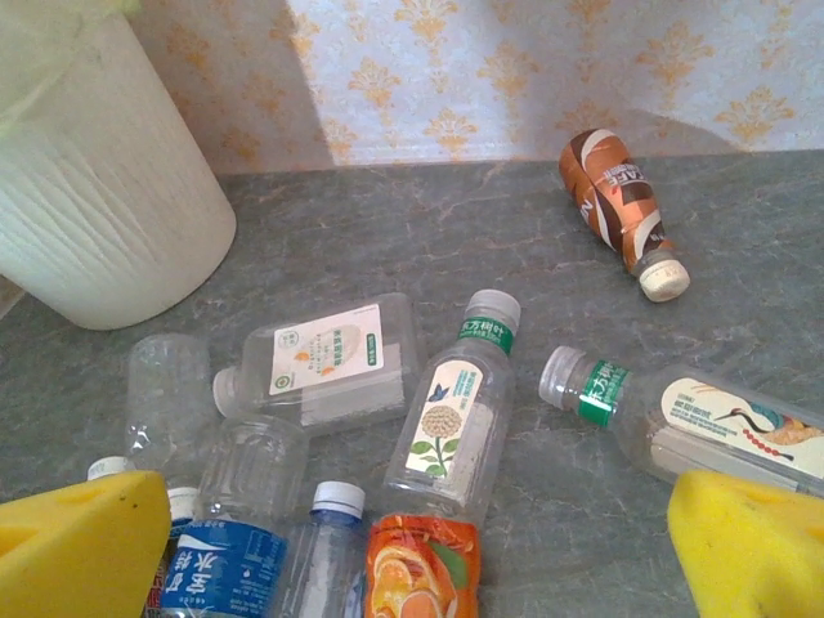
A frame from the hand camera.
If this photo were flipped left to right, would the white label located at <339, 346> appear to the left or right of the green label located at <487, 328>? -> Right
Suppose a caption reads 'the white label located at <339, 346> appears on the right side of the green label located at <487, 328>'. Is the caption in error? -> Yes
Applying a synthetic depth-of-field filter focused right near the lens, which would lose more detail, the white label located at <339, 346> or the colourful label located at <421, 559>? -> The white label
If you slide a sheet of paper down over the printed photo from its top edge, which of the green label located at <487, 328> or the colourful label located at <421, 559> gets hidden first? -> The green label
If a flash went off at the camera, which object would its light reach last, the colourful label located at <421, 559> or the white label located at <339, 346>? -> The white label
